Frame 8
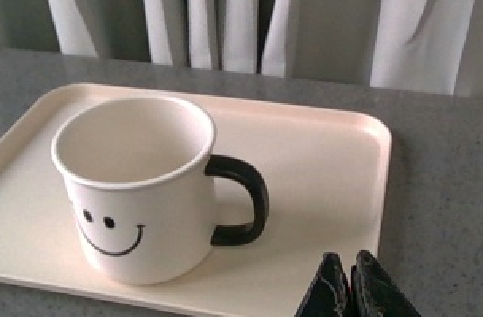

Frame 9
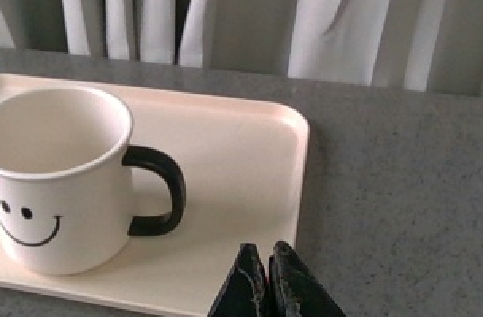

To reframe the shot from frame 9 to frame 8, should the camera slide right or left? left
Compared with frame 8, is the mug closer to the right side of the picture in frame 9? no
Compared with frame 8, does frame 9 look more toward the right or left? right
